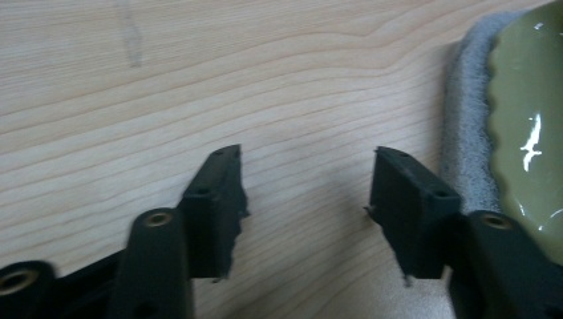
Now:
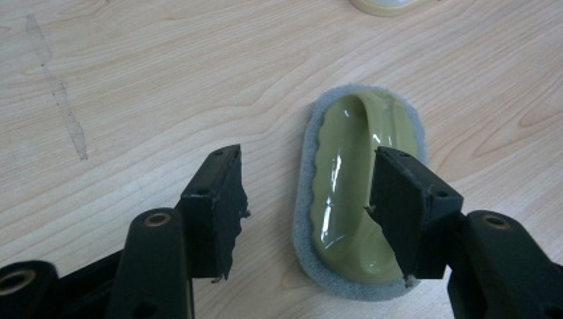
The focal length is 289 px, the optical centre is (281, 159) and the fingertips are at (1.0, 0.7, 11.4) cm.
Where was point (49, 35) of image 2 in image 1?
out of view
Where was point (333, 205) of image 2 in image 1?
[541, 153]
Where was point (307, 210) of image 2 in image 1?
[485, 160]
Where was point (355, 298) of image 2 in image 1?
out of view
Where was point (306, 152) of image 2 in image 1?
[467, 83]
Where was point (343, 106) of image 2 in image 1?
[533, 20]
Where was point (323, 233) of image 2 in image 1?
[525, 197]
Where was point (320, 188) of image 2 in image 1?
[508, 127]
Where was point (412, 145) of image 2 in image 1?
out of view
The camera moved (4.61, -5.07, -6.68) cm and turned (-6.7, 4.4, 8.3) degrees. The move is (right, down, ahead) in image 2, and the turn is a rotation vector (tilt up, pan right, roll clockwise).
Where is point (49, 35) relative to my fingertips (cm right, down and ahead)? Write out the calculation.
In image 1: out of view, so can't triangulate
Depth by eye ≈ 23.8 cm
Right of the camera ≈ -19.3 cm
Down from the camera ≈ -10.4 cm
Offset = (right, down, depth) - fingertips = (-19.3, -10.4, 23.8) - (1.0, 0.7, 11.4) = (-20.3, -11.1, 12.4) cm
Would closing now pinch that exact spot? no
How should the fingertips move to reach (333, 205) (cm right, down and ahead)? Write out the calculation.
In image 1: (541, 153)
Lens distortion: small
Without the rotation = (541, 153) rotated by (6.7, -4.4, -8.3) degrees = (501, 86)
Parallax in x = 501 - 333 = 168 px
Pixels from centre = 501 - 281 = 220 px
Depth = (focal length × move right - pixels from centre × move ahead) / parallax = (289 × 4.61 - 220 × (-6.68)) / 168 = (1332.29 - (-1469.6)) / 168 = 2801.89 / 168 = 16.7 cm
Right of the camera = (x - centre x) × depth / focal length = (333 - 281) × 16.7 / 289 = 3.0 cm
Down from the camera = (y - centre y) × depth / focal length = (205 - 159) × 16.7 / 289 = 2.7 cm
Offset = (right, down, depth) - fingertips = (3.0, 2.7, 16.7) - (1.0, 0.7, 11.4) = (2.0, 2.0, 5.3) cm
Would closing now pinch that exact spot? no
